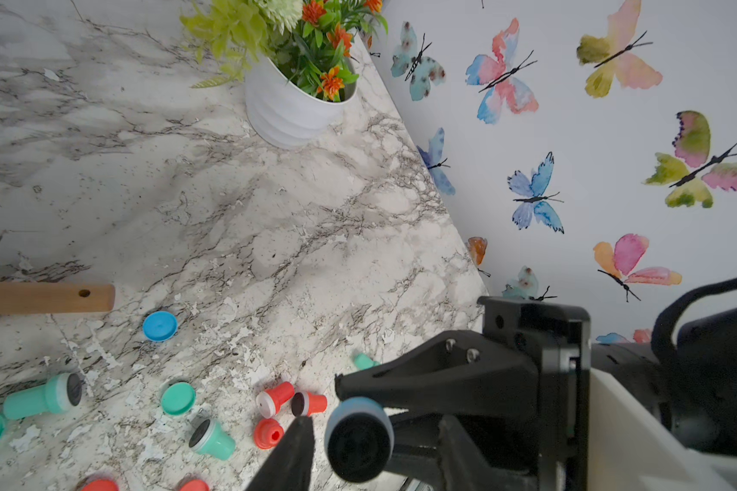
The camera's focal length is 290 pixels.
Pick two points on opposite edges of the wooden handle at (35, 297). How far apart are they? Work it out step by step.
Physical size ≈ 2.2 cm
Endpoints: (35, 313), (36, 282)
Size in pixels = √((36 - 35)² + (313 - 282)²) = 31 px
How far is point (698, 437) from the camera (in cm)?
11.8
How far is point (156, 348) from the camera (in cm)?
27.2
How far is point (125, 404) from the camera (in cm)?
24.9
